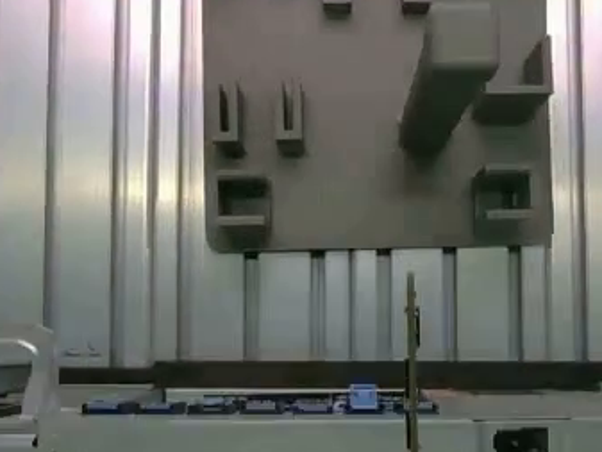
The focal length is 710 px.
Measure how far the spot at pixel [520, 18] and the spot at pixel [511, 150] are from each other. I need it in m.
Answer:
0.083m
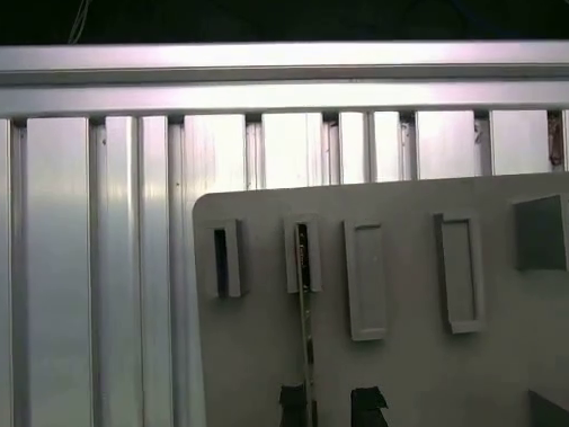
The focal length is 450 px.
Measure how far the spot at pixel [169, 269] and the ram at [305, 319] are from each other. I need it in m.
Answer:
0.074m
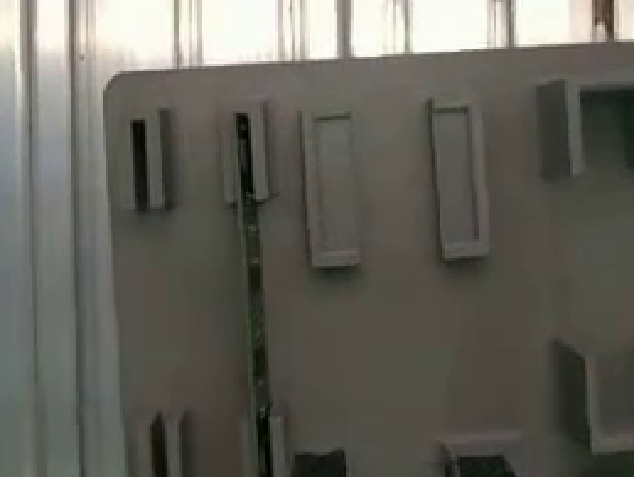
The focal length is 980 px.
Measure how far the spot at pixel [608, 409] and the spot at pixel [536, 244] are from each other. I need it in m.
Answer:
0.063m
